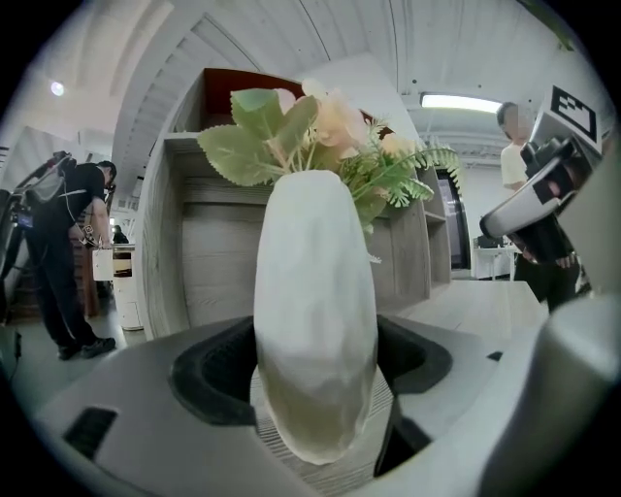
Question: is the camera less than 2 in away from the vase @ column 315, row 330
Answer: No

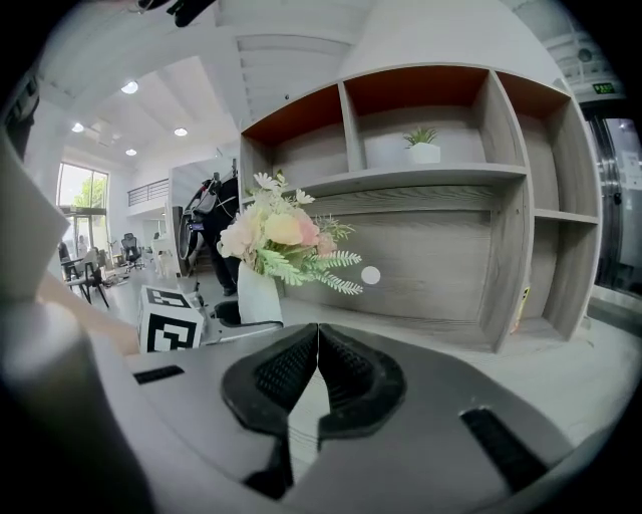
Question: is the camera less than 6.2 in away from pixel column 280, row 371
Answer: Yes

